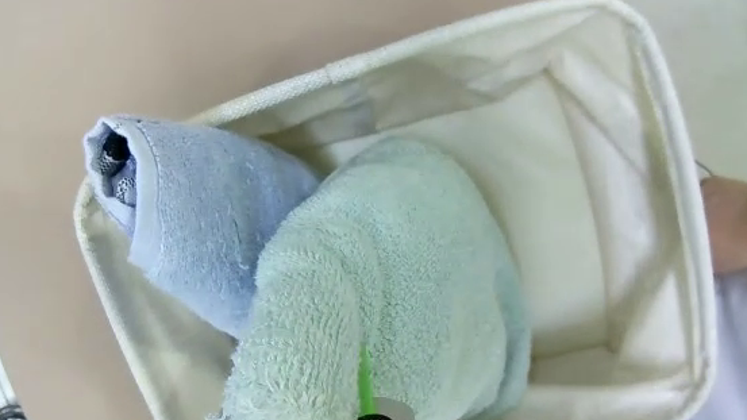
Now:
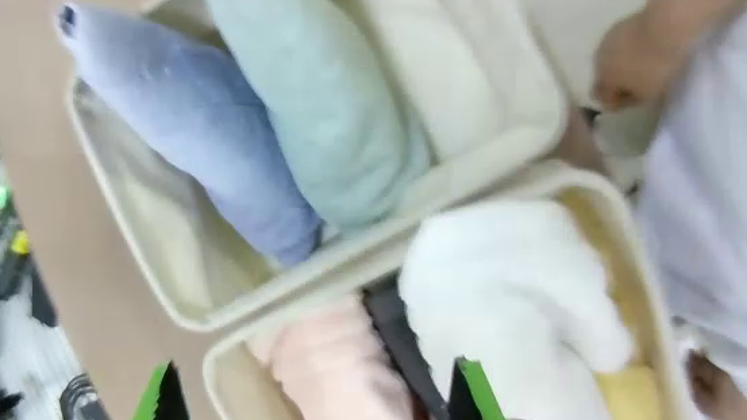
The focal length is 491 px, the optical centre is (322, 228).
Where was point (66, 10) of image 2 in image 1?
[112, 137]
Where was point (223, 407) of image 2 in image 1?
out of view
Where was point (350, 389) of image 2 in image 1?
out of view
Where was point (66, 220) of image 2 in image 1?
[24, 276]
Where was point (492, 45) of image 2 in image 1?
[627, 241]
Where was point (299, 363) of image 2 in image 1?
out of view
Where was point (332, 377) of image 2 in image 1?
out of view
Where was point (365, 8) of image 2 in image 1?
[488, 138]
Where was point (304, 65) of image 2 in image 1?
[472, 293]
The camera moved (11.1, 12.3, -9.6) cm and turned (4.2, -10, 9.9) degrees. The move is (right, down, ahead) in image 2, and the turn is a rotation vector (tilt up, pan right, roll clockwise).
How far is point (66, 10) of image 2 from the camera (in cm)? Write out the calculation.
Match in image 1: (112, 137)
Lens distortion: too large to triangulate
Estimated depth ≈ 24.8 cm
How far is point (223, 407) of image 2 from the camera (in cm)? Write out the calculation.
Match in image 1: out of view, so can't triangulate
Estimated depth ≈ 31.6 cm
